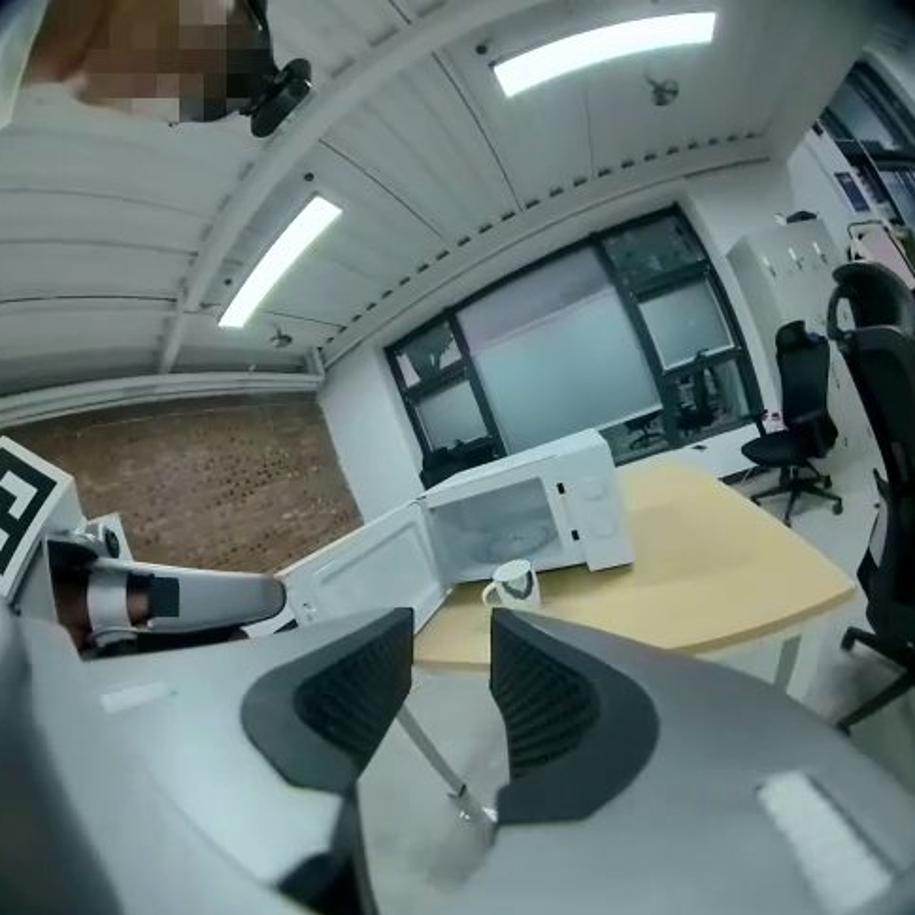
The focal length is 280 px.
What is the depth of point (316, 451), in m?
3.405
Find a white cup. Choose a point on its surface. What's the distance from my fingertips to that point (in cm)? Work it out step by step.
Where the fingertips would meet: pixel (438, 610), depth ≈ 10.7 cm
White cup: pixel (515, 582), depth ≈ 47.0 cm
Ahead = object depth − fingertip depth = 47.0 − 10.7 = 36.3 cm
Right of the fingertips ≈ 11.1 cm
Down from the fingertips ≈ 13.0 cm
Straight-line distance = √(ahead² + right² + down²) = √(36.3² + 11.1² + 13.0²) = 40.1 cm
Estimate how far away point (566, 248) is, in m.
2.250
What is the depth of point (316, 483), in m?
3.302
